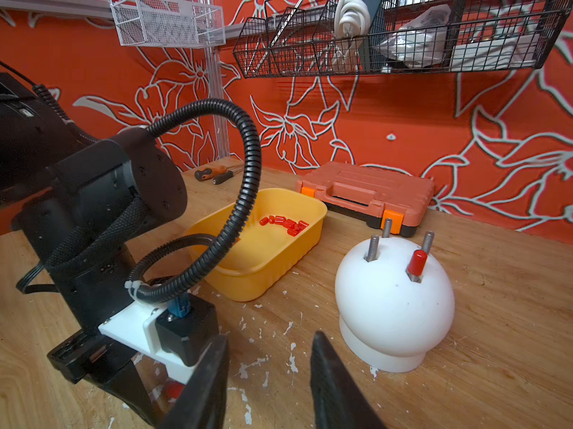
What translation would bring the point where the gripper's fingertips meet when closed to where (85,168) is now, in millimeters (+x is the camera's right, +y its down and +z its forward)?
(-133, -78, 60)

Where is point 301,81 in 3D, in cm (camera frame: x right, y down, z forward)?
(4.2, -36.2, 69.9)

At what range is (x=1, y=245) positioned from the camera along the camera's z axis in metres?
0.459

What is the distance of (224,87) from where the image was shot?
0.884 meters

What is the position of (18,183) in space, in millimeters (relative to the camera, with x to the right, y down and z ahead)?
(-203, -22, 168)

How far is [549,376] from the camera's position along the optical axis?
0.276 metres

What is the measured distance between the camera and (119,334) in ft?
0.576

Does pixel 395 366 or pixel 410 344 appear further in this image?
pixel 395 366

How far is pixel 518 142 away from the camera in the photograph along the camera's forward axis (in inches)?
19.31

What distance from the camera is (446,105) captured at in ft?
1.749

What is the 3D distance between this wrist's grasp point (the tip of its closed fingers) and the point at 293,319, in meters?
0.245

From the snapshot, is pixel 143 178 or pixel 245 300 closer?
pixel 143 178

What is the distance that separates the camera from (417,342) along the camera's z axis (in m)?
0.233

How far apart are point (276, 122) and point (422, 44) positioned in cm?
48.5

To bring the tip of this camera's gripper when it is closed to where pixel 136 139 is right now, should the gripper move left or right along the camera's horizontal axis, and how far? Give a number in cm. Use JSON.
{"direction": "left", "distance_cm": 10.5}

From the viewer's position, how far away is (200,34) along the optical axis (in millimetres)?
720

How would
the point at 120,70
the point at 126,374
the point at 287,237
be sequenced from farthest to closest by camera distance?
the point at 120,70 → the point at 287,237 → the point at 126,374

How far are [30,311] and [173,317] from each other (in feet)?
1.122

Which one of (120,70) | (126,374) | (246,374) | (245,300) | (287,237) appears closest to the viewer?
(126,374)

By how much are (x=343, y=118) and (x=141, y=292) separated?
0.638 meters

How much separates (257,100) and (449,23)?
0.562 metres

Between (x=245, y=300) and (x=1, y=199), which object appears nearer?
(x=1, y=199)

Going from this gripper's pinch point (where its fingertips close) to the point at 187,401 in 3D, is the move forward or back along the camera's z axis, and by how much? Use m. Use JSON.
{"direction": "back", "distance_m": 0.033}

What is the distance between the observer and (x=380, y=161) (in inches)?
25.70

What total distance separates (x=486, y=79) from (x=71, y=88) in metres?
0.932

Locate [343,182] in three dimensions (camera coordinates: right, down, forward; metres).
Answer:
(0.129, -0.069, 0.565)

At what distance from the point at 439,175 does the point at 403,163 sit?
0.081 metres
